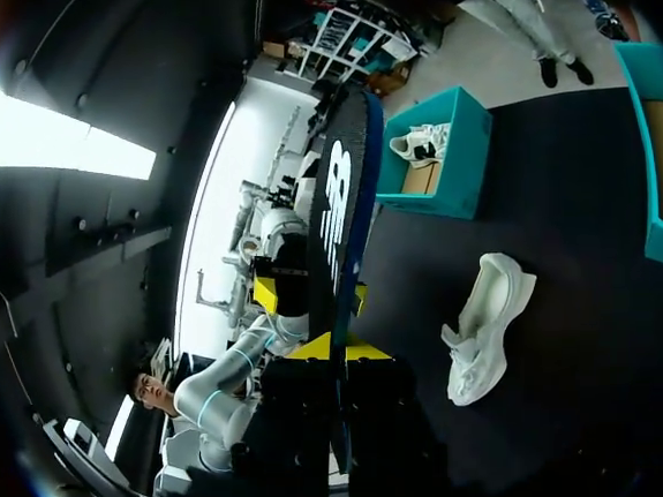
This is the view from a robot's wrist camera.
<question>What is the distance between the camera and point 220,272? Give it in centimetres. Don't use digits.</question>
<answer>Four hundred fifty-seven centimetres.</answer>
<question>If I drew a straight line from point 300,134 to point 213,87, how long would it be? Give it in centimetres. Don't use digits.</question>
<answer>Two hundred nineteen centimetres.</answer>
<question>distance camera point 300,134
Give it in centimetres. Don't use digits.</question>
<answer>Four hundred thirty-eight centimetres.</answer>
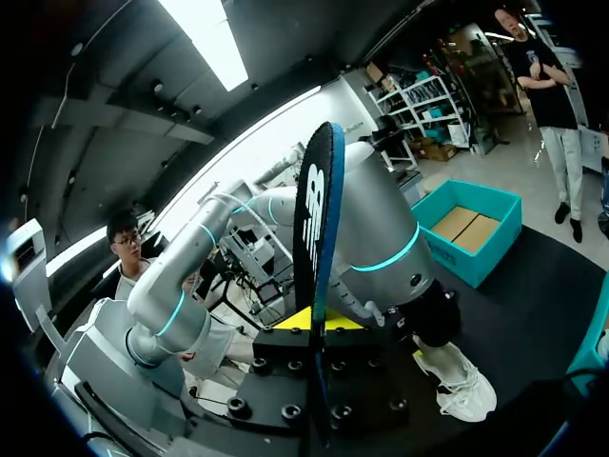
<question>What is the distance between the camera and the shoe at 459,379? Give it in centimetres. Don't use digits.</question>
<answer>Twenty-six centimetres.</answer>
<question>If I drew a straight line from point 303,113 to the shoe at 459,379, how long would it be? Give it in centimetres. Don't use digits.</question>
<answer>Five hundred two centimetres.</answer>
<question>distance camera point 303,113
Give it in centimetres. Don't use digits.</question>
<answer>Four hundred eleven centimetres.</answer>
